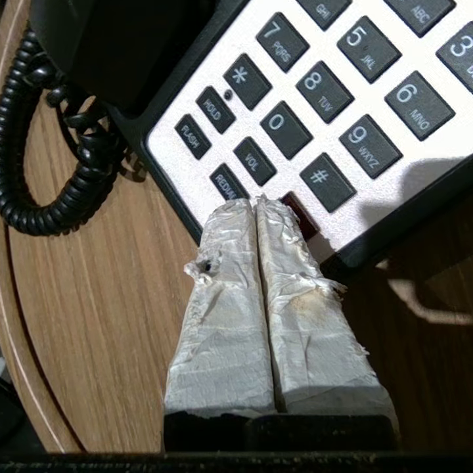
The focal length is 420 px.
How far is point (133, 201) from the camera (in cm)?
20.2
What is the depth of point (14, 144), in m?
0.230
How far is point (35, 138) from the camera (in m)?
0.231
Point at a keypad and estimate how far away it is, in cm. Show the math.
Position in the image: (324, 92)
Edge pixels: (307, 72), (340, 111)
Size in pixels = sqrt((340 - 307)^2 + (111 - 72)^2) = 51 px
Actual size ≈ 1.5 cm
Depth = focal length * actual size / size in pixels = 420 * 1.5 / 51 = 12.4 cm
